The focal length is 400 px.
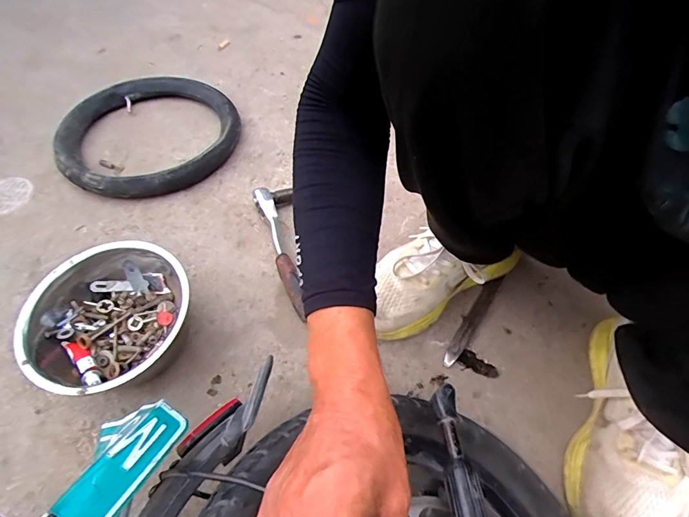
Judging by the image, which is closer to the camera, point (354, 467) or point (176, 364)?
point (354, 467)

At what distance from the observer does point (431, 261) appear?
498 millimetres

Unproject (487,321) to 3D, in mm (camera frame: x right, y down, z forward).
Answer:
(194, 86, 539)

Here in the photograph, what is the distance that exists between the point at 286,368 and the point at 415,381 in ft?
0.530

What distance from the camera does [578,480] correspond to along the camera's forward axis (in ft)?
1.359

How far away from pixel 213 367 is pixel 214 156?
1.195 feet

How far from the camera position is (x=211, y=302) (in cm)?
54.2

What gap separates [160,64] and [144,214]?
1.625 feet

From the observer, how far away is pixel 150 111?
29.99 inches

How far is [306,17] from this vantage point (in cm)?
101.7

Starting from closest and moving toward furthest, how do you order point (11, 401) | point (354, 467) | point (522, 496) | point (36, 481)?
1. point (354, 467)
2. point (522, 496)
3. point (36, 481)
4. point (11, 401)

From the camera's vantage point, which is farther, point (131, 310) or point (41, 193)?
point (41, 193)

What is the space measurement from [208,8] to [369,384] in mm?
1179

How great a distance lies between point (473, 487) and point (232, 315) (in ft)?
1.182

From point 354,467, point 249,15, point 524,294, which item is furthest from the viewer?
point 249,15

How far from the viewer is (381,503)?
228 mm

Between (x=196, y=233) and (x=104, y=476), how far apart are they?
1.323 feet

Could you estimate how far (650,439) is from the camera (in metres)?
0.383

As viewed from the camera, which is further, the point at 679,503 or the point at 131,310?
the point at 131,310

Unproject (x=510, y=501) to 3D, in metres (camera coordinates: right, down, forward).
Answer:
(0.150, 0.218, 0.358)

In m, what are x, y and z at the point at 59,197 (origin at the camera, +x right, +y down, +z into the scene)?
(-0.452, -0.096, 0.632)

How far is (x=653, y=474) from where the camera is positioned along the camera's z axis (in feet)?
1.257

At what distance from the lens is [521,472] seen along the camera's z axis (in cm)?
37.0
